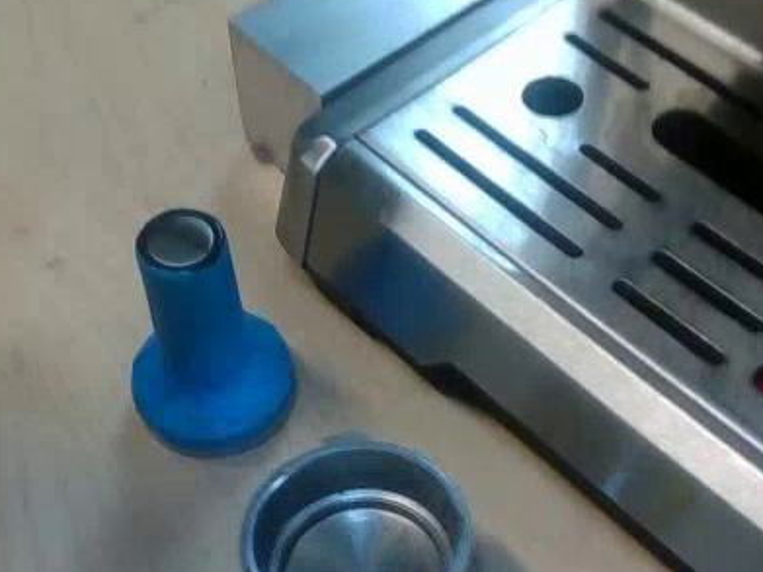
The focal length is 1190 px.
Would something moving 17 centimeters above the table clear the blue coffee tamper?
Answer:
Yes.
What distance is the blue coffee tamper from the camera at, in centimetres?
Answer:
34.9 centimeters.
